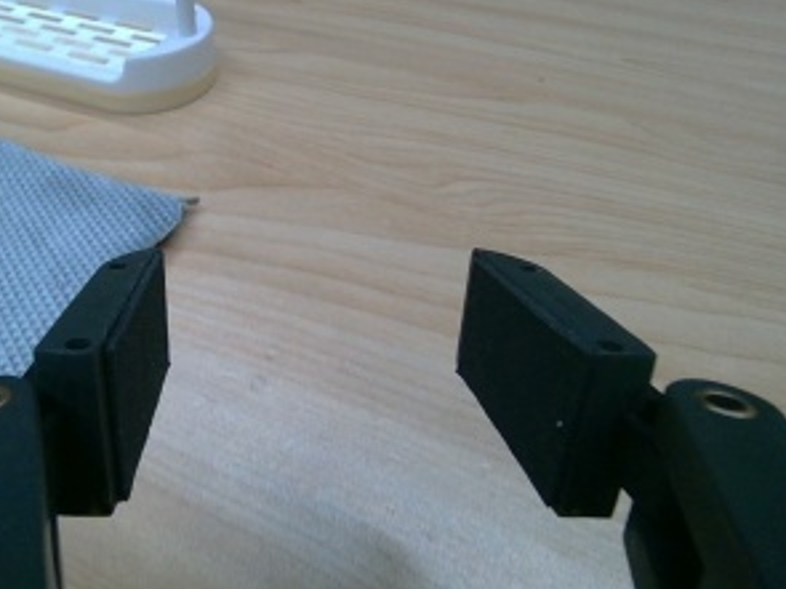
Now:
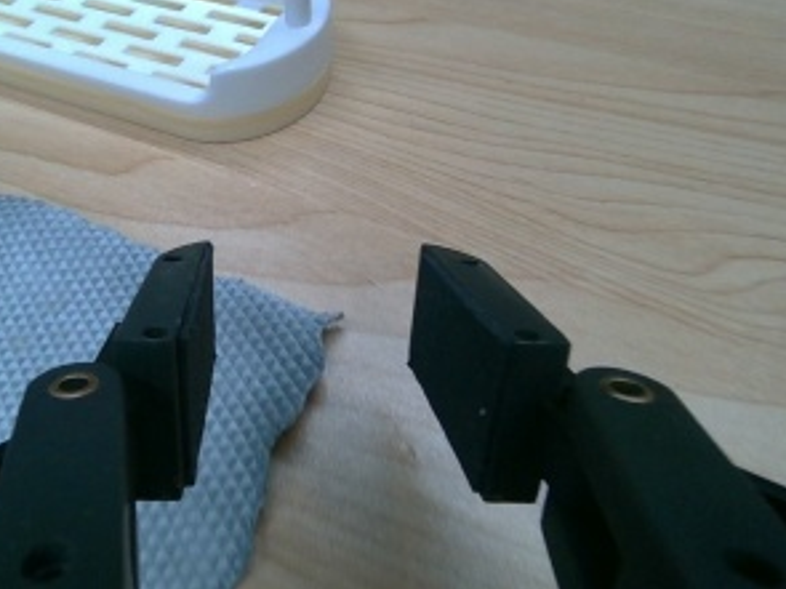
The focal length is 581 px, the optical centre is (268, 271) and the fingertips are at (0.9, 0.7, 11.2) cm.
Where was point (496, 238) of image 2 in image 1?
[312, 167]
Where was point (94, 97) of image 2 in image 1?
[41, 82]
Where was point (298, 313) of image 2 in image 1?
[168, 197]
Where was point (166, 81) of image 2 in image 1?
[95, 70]
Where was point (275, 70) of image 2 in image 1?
[171, 60]
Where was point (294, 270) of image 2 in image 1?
[172, 181]
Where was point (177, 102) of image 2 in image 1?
[101, 82]
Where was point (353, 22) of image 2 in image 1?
[236, 50]
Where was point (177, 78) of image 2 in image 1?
[104, 70]
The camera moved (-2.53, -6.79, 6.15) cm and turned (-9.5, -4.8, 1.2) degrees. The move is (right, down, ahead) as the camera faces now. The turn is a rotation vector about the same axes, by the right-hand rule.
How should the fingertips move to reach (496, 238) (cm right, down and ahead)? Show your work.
Match in image 1: (312, 167)
Lens distortion: small
Without the rotation = (312, 167) rotated by (9.5, 4.8, -1.2) degrees = (361, 60)
Shift in y = 60 - 238 = -178 px
Pixels from centre = 60 - 271 = -211 px
Depth = (focal length * move down - pixels from centre * move ahead) / shift = (581 * (-6.79) - (-211) * 6.15) / (-178) = (-3944.99 - (-1297.65)) / (-178) = -2647.34 / (-178) = 14.9 cm
Right of the camera = (x - centre x) * depth / focal length = (496 - 268) * 14.9 / 581 = 5.8 cm
Down from the camera = (y - centre y) * depth / focal length = (238 - 271) * 14.9 / 581 = -0.8 cm
From the fingertips = (right, down, depth) - fingertips = (5.8, -0.8, 14.9) - (0.9, 0.7, 11.2) = (4.9, -1.5, 3.7) cm
Would closing now pinch that exact spot? no
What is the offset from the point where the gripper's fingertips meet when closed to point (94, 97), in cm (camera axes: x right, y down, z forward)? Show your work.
Match in image 1: (41, 82)
Lens distortion: small
Without the rotation = (41, 82) rotated by (9.5, 4.8, -1.2) degrees = (77, -19)
Shift in y = -19 - 97 = -116 px
Pixels from centre = -19 - 271 = -290 px
Depth = (focal length * move down - pixels from centre * move ahead) / shift = (581 * (-6.79) - (-290) * 6.15) / (-116) = (-3944.99 - (-1783.5)) / (-116) = -2161.49 / (-116) = 18.6 cm
Right of the camera = (x - centre x) * depth / focal length = (94 - 268) * 18.6 / 581 = -5.6 cm
Down from the camera = (y - centre y) * depth / focal length = (97 - 271) * 18.6 / 581 = -5.6 cm
From the fingertips = (right, down, depth) - fingertips = (-5.6, -5.6, 18.6) - (0.9, 0.7, 11.2) = (-6.5, -6.3, 7.4) cm
Would closing now pinch that exact spot? no
